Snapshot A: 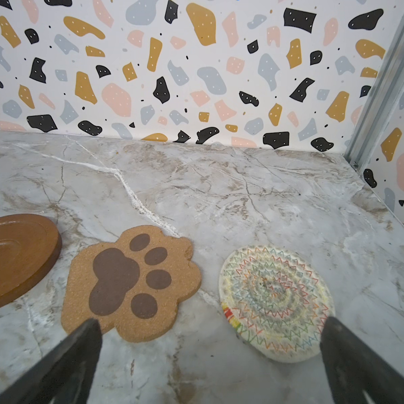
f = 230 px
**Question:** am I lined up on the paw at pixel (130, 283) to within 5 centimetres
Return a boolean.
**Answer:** False

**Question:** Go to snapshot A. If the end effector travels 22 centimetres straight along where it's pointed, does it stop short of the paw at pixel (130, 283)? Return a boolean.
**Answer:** False

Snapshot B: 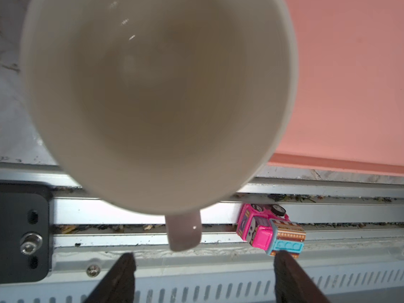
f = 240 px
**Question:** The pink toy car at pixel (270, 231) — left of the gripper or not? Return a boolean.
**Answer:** False

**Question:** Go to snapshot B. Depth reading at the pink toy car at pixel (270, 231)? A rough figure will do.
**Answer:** ~19 centimetres

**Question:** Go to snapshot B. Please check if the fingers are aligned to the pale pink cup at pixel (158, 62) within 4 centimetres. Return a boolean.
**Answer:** False

